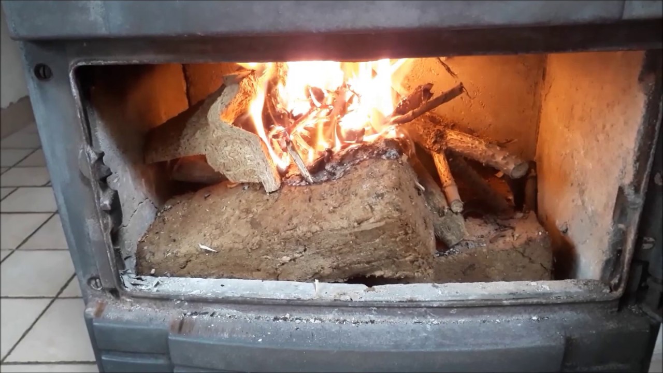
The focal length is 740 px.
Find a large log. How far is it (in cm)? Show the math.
Position in the image: (298, 229)
Endpoints: (139, 243), (431, 221)
Apparent size = sqrt((431 - 139)**2 + (243 - 221)**2) = 293 px
Actual size ~ 25.0 cm
Distance = focal length * actual size / apparent size = 740 * 25.0 / 293 = 63.1 cm
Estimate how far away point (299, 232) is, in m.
0.616
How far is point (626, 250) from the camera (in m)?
0.571
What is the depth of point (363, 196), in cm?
60.9
